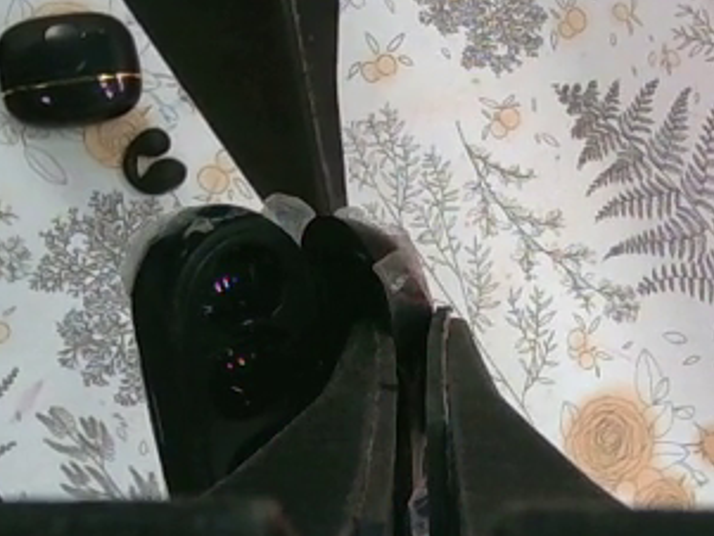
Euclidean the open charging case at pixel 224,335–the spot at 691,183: 34.4 cm
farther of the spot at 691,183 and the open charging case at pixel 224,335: the spot at 691,183
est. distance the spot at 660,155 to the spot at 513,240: 8.6 cm
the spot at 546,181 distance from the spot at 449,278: 6.5 cm
